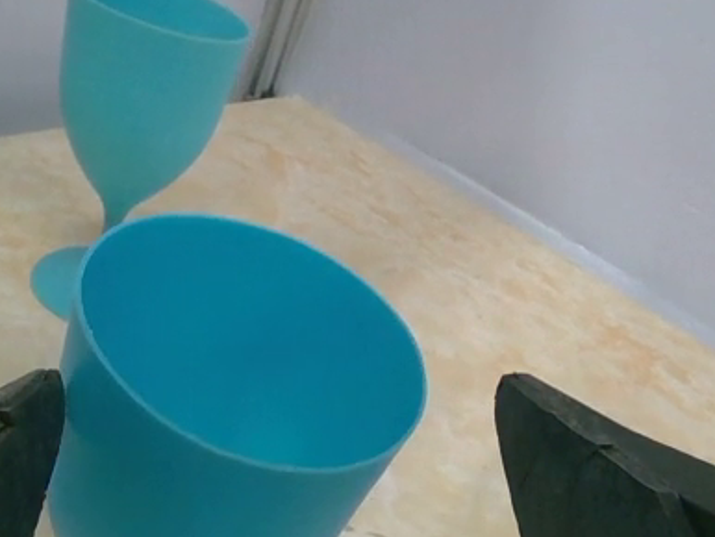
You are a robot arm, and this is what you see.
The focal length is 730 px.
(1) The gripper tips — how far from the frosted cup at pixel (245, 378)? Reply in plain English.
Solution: Looks like 2.3 inches.
